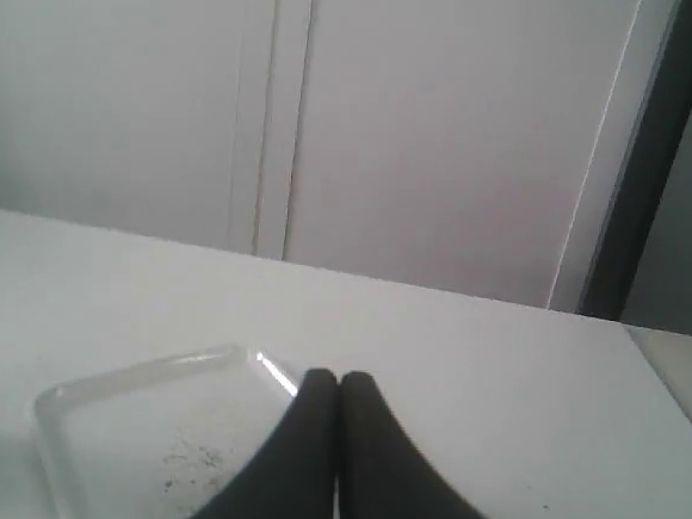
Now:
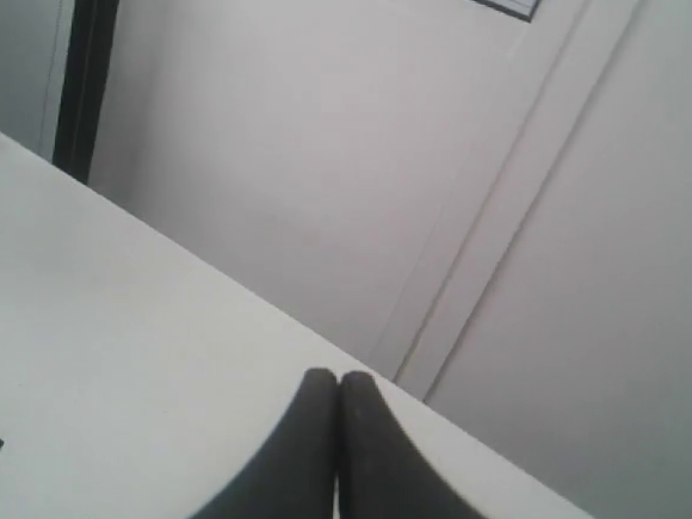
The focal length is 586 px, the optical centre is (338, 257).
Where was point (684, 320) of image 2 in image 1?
[423, 160]
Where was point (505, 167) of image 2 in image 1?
[264, 91]
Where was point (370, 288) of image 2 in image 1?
[198, 229]
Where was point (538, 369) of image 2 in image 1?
[345, 240]
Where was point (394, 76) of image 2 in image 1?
[150, 43]
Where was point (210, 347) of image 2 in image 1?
[51, 264]
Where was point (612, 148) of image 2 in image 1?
[332, 50]
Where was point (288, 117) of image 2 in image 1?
[71, 106]
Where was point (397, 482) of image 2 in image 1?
on the gripper
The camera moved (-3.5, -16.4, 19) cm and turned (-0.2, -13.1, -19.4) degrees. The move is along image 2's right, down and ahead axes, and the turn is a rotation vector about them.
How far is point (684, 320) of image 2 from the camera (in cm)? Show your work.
In image 1: (423, 160)
Lens distortion: small
With the camera's turn undone = (423, 160) rotated by (0.2, 13.1, 19.4) degrees = (595, 211)
Shift in y = 211 - 320 = -109 px
Pixels from centre = 211 - 257 = -46 px
Depth = (focal length * move down - pixels from centre * move ahead) / shift = (586 * (-16.4) - (-46) * 19) / (-109) = (-9610.4 - (-874)) / (-109) = -8736.4 / (-109) = 80.2 cm
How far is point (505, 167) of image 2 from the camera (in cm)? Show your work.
In image 1: (264, 91)
Lens distortion: small
With the camera's turn undone = (264, 91) rotated by (0.2, 13.1, 19.4) degrees = (456, 95)
Shift in y = 95 - 167 = -72 px
Pixels from centre = 95 - 257 = -162 px
Depth = (focal length * move down - pixels from centre * move ahead) / shift = (586 * (-16.4) - (-162) * 19) / (-72) = (-9610.4 - (-3078)) / (-72) = -6532.4 / (-72) = 90.7 cm
